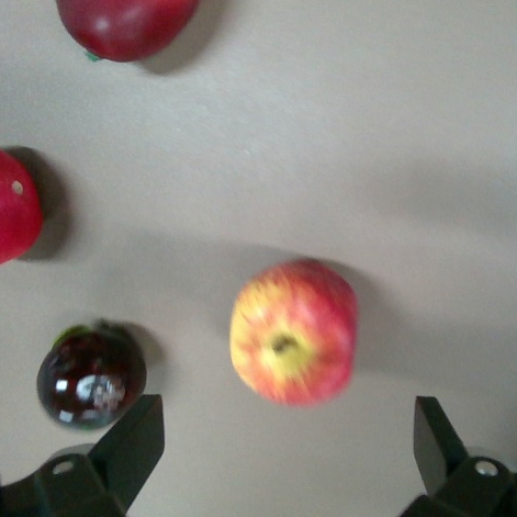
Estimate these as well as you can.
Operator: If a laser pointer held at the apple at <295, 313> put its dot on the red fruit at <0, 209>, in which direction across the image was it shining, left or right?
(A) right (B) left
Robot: (B) left
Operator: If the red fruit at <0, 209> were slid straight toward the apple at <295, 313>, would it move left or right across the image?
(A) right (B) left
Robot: (A) right
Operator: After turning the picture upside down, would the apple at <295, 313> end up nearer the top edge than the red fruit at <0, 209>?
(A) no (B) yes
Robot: (B) yes
